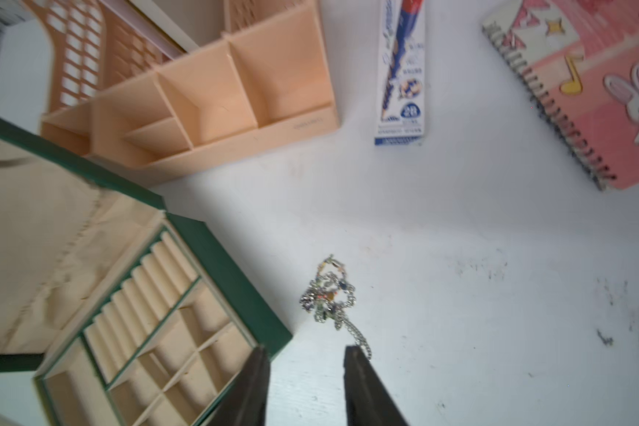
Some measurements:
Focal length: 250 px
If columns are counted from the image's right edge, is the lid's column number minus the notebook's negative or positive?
positive
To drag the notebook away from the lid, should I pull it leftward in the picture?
no
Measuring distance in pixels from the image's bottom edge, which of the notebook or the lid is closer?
the lid
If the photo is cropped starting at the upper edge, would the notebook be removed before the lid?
yes
